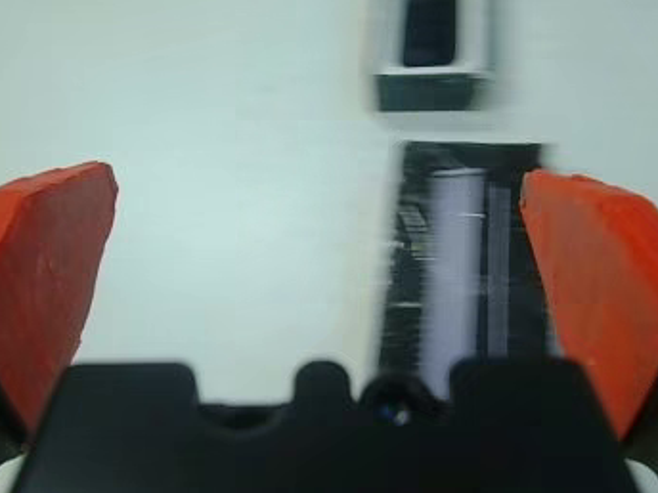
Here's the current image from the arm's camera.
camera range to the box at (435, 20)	24.4 centimeters.
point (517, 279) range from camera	18.8 centimeters.
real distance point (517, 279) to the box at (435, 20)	12.2 centimeters.
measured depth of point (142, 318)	21.9 centimeters.
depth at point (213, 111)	26.6 centimeters.
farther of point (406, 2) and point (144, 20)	Point (144, 20).
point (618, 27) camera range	25.2 centimeters.
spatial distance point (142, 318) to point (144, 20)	17.3 centimeters.
